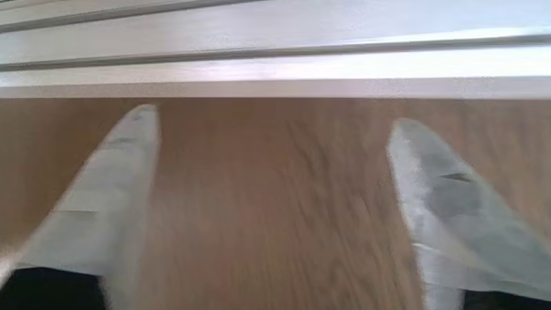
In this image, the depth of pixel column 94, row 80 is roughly 413 mm.
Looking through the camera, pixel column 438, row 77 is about 289 mm away.
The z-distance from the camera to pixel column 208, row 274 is 484 mm.
